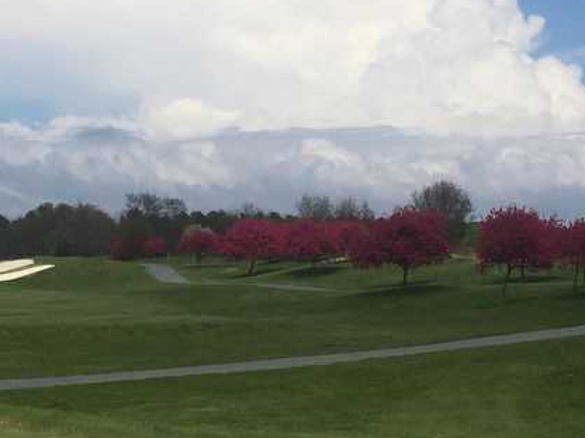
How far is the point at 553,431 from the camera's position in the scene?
76.1ft

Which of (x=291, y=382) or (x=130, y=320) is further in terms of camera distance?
(x=130, y=320)

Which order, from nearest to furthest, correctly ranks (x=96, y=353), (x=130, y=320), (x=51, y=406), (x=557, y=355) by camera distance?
1. (x=51, y=406)
2. (x=557, y=355)
3. (x=96, y=353)
4. (x=130, y=320)

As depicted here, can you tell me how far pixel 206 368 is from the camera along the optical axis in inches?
1275

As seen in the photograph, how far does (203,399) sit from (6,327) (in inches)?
848

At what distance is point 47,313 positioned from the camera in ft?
187

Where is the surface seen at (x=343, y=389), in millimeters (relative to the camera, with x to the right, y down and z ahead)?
(1441, 4789, 28212)

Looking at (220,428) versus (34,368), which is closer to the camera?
(220,428)

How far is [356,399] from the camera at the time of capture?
1064 inches

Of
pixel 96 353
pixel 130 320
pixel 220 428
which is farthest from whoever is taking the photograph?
pixel 130 320

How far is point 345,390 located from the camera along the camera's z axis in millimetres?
28024

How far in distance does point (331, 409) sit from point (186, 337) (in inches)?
709

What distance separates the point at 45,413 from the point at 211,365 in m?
12.4

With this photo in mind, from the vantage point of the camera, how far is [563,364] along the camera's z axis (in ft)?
98.8

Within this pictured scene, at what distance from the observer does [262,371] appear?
30.8 meters

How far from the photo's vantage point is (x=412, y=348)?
119 ft

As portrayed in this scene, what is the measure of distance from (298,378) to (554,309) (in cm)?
2470

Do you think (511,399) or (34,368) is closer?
(511,399)

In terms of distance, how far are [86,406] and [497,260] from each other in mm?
38461

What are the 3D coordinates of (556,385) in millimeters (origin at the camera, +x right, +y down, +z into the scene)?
(7363, 4654, 27975)

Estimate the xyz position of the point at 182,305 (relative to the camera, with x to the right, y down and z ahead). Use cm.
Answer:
(-772, 605, 7055)

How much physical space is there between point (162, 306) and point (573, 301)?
28255 mm

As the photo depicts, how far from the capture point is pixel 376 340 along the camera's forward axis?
40.3 metres
